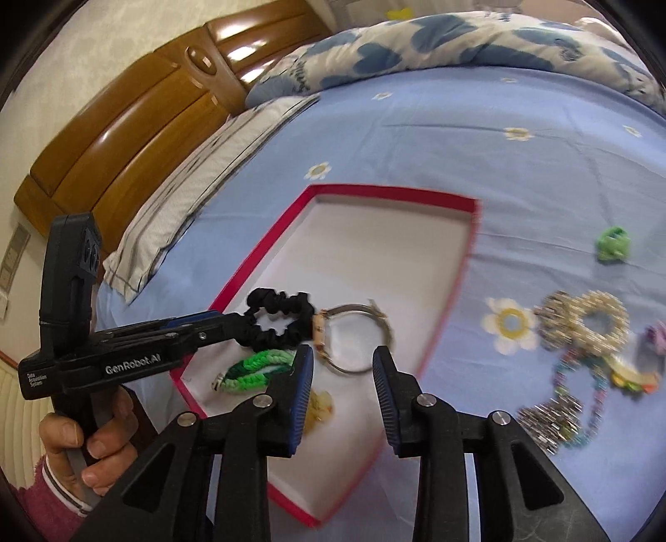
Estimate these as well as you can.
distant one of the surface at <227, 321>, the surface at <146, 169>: the surface at <146, 169>
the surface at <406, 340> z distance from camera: 18.4 cm
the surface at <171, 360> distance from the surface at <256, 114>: 72.7 cm
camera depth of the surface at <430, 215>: 24.3 cm
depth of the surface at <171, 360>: 11.1 cm
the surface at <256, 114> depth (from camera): 58.6 cm
